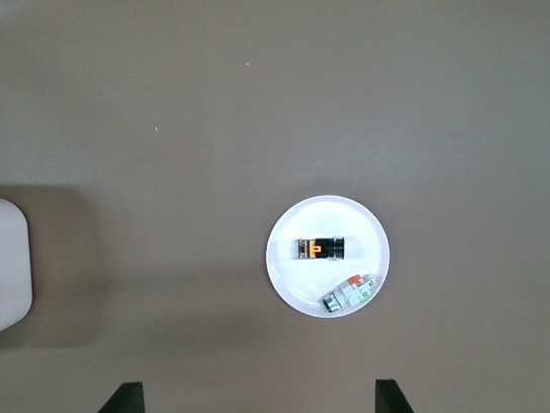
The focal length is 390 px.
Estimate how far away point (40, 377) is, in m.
0.631
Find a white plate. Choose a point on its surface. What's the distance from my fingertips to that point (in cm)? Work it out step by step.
Where the fingertips would meet: at (259, 388), depth ~ 16.4 cm
White plate: at (301, 281), depth ~ 60.7 cm
Ahead = object depth - fingertip depth = 60.7 - 16.4 = 44.3 cm
Right of the fingertips ~ 3.6 cm
Down from the fingertips ~ -0.4 cm
Distance = sqrt(ahead**2 + right**2 + down**2) = sqrt(44.3**2 + 3.6**2 + (-0.4)**2) = 44.4 cm
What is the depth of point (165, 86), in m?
0.582
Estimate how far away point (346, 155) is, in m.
0.589
